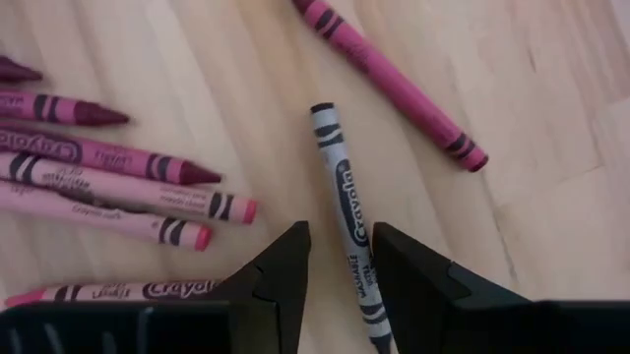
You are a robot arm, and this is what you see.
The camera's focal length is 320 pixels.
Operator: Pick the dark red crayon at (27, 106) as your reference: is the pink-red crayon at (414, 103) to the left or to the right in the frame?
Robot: right
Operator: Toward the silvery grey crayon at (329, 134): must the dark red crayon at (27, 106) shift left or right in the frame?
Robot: right
